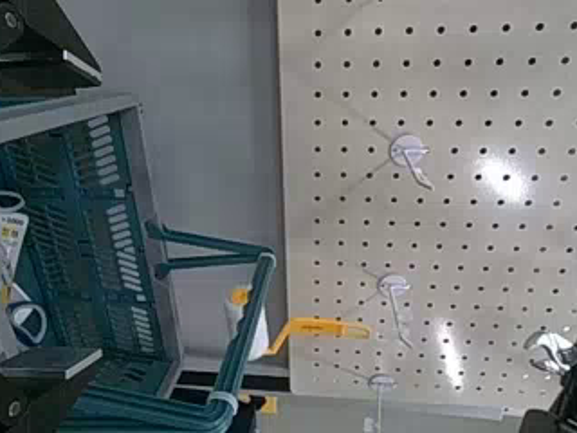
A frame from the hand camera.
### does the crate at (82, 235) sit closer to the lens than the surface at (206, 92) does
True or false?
true

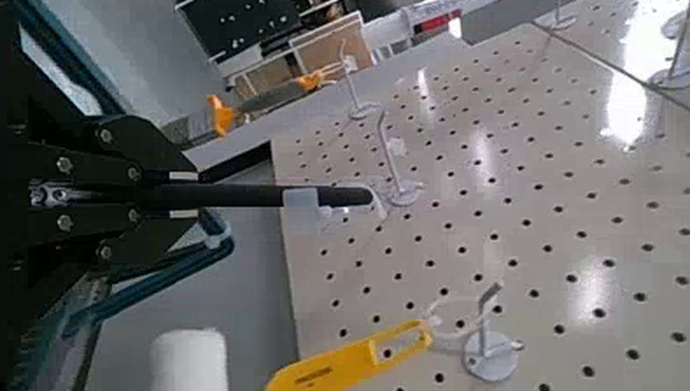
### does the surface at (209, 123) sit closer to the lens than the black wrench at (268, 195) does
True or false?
false

